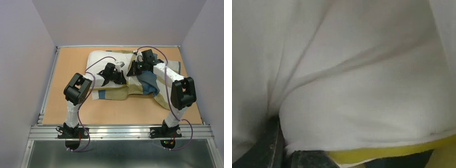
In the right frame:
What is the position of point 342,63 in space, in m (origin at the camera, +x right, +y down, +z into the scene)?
(-0.001, -0.008, 0.134)

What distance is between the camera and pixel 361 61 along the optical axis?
0.135 metres

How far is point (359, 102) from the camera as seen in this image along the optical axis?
5.04 inches

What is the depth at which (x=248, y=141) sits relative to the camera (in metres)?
0.138

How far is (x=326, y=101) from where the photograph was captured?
0.416 feet

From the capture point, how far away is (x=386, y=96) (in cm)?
13.1

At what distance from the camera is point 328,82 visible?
131mm

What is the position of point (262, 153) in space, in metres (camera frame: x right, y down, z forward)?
(-0.025, 0.022, 0.098)

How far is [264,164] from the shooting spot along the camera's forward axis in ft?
0.295

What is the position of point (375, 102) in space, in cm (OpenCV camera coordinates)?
(1.2, 0.7, 12.9)

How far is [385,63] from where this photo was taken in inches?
5.38

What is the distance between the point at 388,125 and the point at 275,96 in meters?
0.048

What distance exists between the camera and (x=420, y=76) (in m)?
0.137
